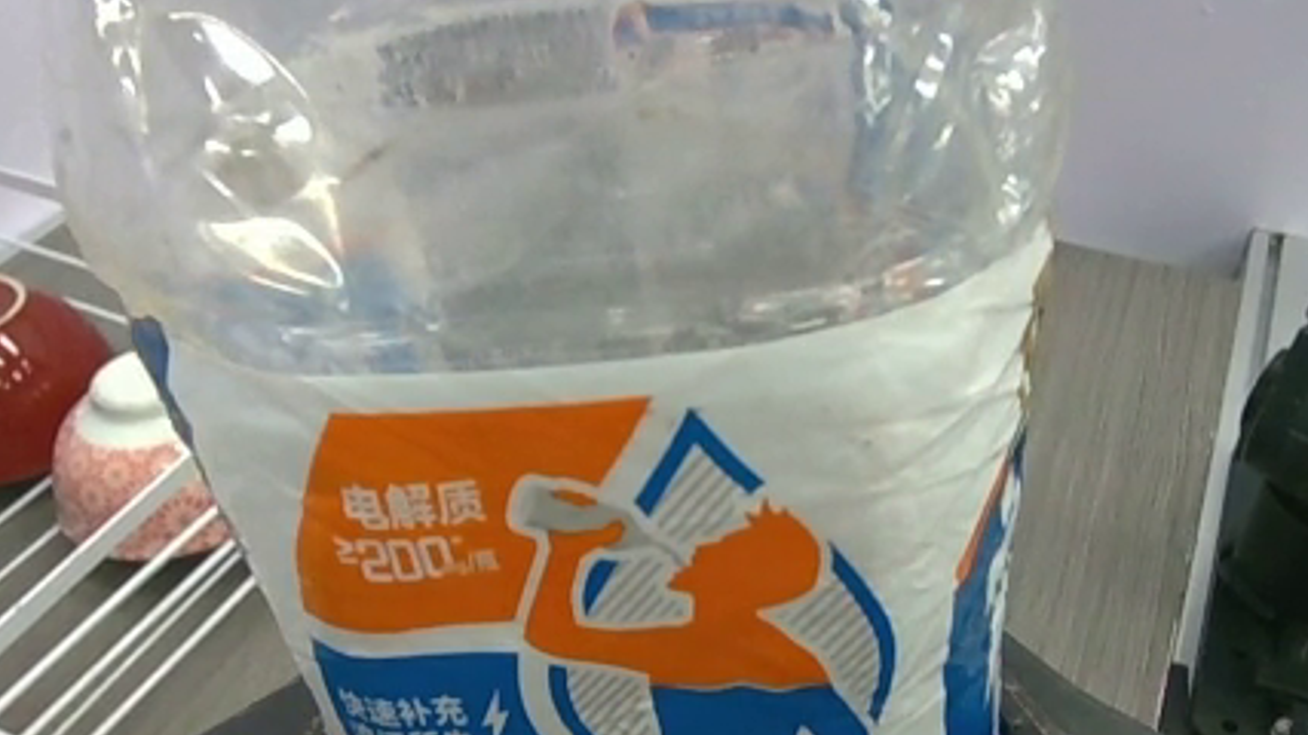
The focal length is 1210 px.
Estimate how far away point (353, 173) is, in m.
0.07
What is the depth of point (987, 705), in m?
0.09
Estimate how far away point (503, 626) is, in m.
0.08
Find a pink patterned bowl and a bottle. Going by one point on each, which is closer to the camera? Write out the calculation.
Pink patterned bowl: pixel (117, 445), depth ≈ 50.6 cm
Bottle: pixel (559, 108), depth ≈ 7.0 cm
Comparison: 7.0 < 50.6
Closer: bottle
